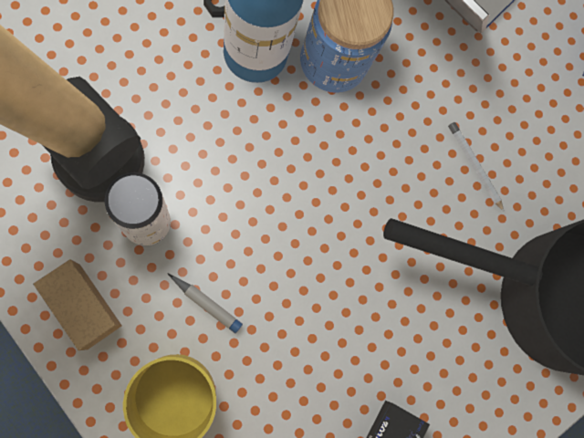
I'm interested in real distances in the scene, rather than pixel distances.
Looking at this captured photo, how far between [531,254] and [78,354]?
498 mm

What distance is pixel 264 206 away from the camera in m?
0.795

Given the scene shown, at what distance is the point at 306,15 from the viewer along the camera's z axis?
2.751 feet

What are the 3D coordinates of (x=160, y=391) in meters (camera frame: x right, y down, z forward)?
(-0.140, 0.183, 0.746)

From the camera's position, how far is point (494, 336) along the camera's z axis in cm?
80.1

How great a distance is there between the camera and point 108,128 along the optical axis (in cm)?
64.9

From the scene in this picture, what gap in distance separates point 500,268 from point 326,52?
0.930 feet

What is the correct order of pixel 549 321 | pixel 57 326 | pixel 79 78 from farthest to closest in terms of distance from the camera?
pixel 549 321 → pixel 57 326 → pixel 79 78

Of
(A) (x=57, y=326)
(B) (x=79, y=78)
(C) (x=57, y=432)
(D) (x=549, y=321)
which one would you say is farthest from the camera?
(C) (x=57, y=432)

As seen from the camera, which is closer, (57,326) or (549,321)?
(57,326)

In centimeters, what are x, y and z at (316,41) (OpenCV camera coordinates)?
(2.5, -18.4, 72.9)

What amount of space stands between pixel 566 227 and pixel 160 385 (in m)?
0.459

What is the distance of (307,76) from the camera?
81.4cm

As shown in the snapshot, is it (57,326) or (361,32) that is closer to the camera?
(361,32)

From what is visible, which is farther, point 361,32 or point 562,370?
point 562,370

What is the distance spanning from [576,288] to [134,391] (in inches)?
20.10

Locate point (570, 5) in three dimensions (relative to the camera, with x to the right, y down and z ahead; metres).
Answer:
(0.349, -0.268, 0.881)

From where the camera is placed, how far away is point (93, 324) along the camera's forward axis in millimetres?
699

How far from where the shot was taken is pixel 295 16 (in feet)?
2.229

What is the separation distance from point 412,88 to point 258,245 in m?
0.265

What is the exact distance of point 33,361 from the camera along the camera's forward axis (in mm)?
741

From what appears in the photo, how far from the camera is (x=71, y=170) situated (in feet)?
2.147

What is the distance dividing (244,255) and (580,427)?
1.017m
